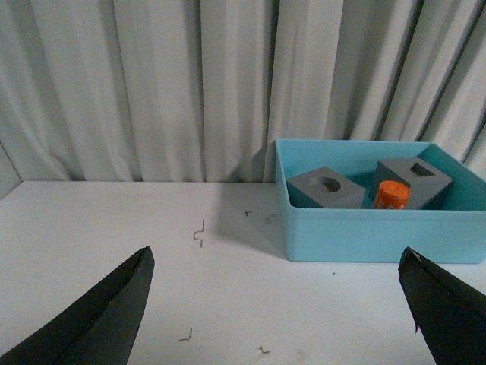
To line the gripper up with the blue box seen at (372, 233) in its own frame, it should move 17.3 cm to the right and 19.8 cm down.
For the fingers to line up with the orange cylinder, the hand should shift 22.5 cm to the right.
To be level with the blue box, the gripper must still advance 25.5 cm.
